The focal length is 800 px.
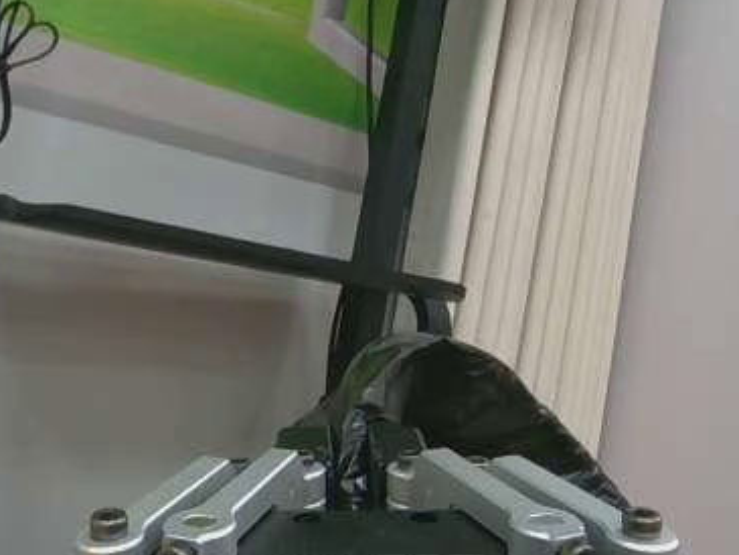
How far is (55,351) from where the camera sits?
886 millimetres

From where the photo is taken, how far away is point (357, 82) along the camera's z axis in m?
1.109

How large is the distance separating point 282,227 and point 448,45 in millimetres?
347

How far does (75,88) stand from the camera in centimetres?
87.0

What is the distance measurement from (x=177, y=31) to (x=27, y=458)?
1.736ft

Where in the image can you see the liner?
[436,379]

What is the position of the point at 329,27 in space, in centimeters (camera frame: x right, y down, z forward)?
(-5.5, -33.9, 107.0)

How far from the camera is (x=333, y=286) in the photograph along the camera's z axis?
44.00 inches

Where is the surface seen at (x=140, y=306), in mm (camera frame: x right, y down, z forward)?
(-276, 35, 943)

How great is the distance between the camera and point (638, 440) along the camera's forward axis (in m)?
1.251

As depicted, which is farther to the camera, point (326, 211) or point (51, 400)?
point (326, 211)

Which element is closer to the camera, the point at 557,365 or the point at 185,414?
the point at 185,414

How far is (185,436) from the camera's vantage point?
99.8cm

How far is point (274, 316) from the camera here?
3.485 ft

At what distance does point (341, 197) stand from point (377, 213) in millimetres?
119

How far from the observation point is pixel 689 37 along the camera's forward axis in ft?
4.165

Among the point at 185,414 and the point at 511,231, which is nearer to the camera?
the point at 185,414

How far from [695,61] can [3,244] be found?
40.75 inches
